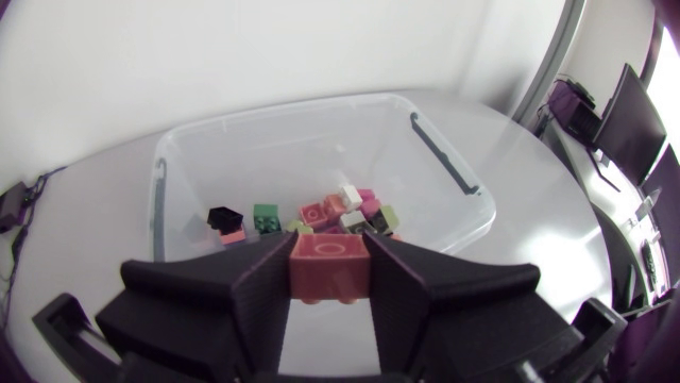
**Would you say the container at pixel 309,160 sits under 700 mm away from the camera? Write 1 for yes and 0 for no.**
1

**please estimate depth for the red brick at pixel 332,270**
Approximately 88 mm

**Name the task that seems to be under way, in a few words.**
Picking up toy bricks

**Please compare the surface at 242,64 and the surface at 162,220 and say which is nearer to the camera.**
The surface at 162,220

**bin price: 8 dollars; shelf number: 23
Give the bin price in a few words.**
8 dollars

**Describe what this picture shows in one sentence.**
A black gripper holds a reddish toy brick in front of a clear plastic bin with colourful bricks in it, on a pale table with monitors off to the right.

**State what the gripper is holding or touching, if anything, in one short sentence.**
The gripper is holding a reddish toy brick.

